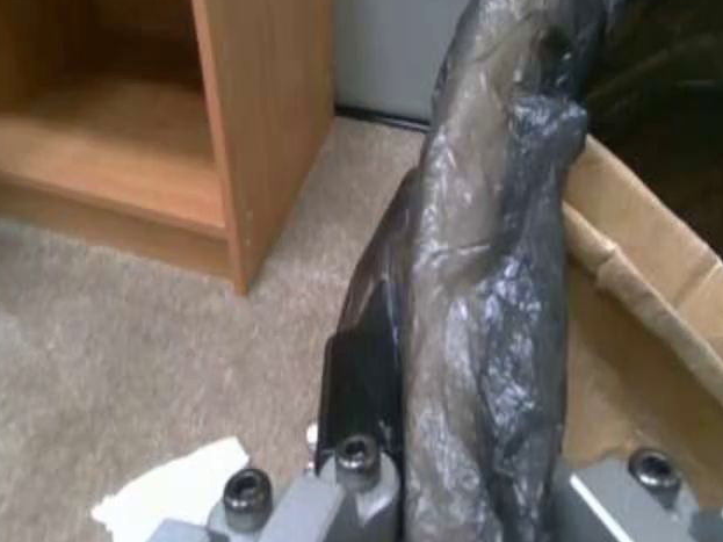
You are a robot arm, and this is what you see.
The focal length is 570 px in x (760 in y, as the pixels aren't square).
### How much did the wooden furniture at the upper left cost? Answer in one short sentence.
I can't tell from the photo what the wooden furniture cost.

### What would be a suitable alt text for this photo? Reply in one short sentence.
A robot gripper is near dark plastic, with a cardboard box and a wooden shelf unit on a carpeted floor.

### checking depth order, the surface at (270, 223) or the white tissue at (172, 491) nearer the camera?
The white tissue at (172, 491)

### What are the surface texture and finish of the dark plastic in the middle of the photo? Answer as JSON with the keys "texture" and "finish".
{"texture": "wrinkled", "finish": "shiny"}

